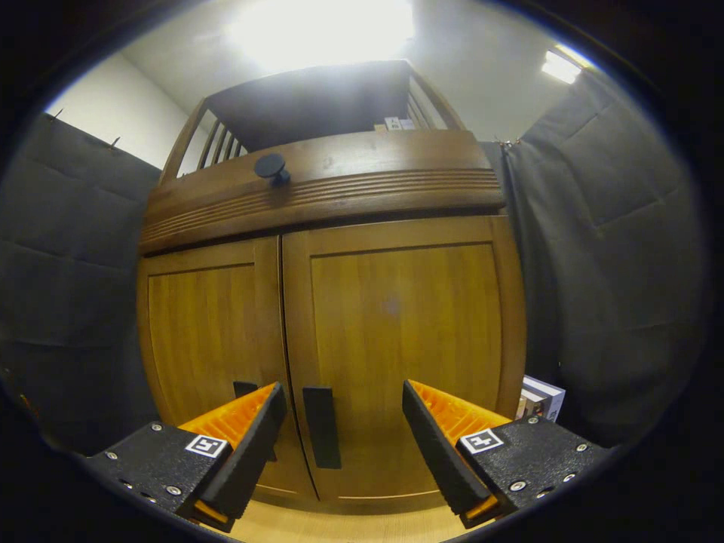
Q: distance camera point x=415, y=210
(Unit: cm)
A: approximately 26.3 cm
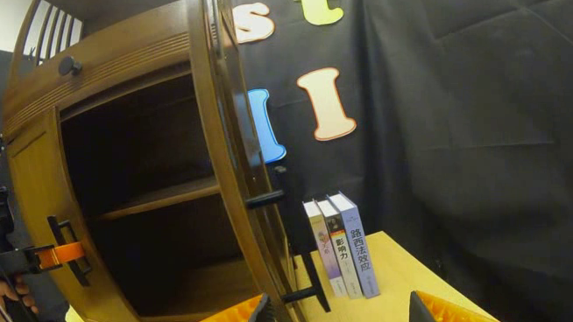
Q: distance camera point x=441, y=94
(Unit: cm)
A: approximately 64.0 cm
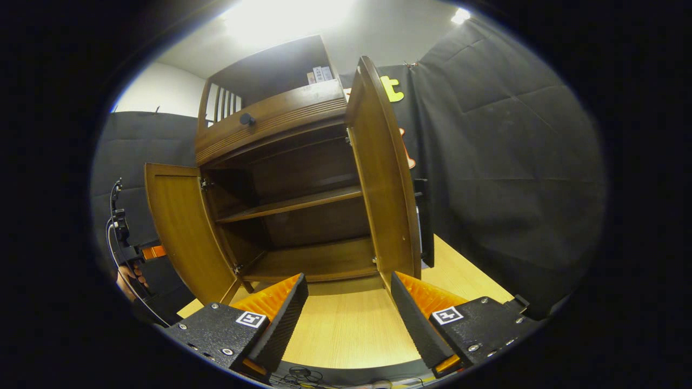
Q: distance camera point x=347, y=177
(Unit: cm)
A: approximately 63.3 cm
